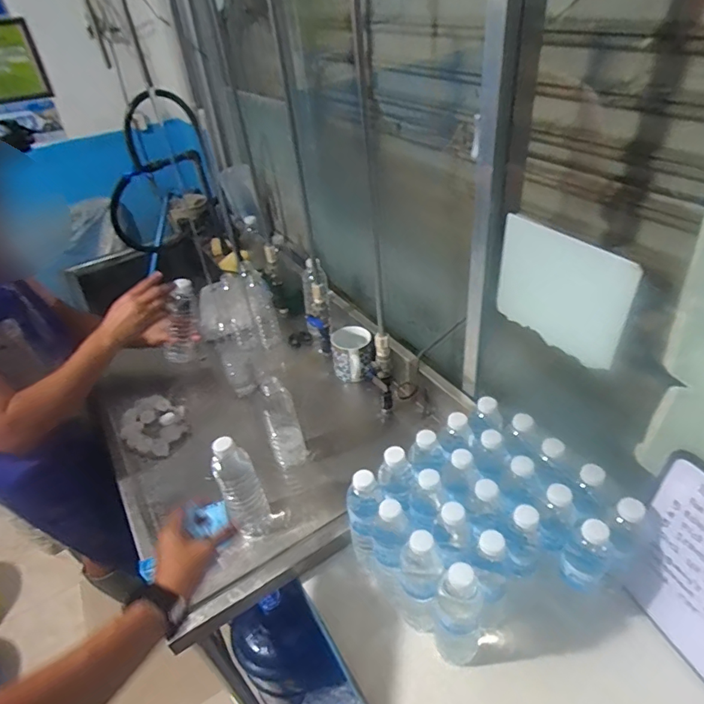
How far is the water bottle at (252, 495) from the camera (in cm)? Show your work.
Opposite edges: (212, 442), (272, 532)
Actual size ≈ 17.6 cm
Apparent size = √((272 - 212)² + (532 - 442)²) = 108 px
Focal length ≈ 480 px
Depth = focal length · actual size / apparent size = 480 · 17.6 / 108 = 78.2 cm
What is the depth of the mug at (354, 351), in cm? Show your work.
Opposite edges: (352, 325), (352, 383)
Actual size ≈ 13.2 cm
Apparent size = 383 - 325 = 58 px
Depth = focal length · actual size / apparent size = 480 · 13.2 / 58 = 109.2 cm
